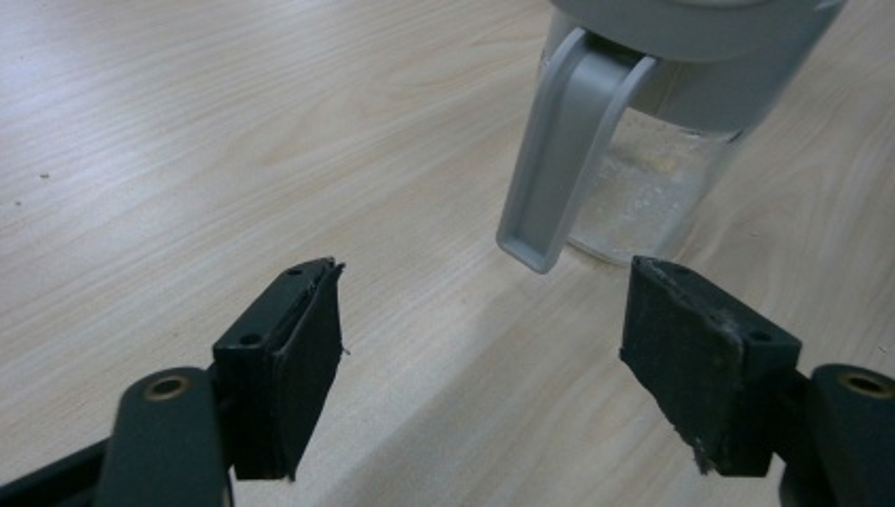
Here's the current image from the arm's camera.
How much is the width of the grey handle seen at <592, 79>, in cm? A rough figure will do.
2 centimetres
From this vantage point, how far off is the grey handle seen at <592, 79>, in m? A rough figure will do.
0.12 metres
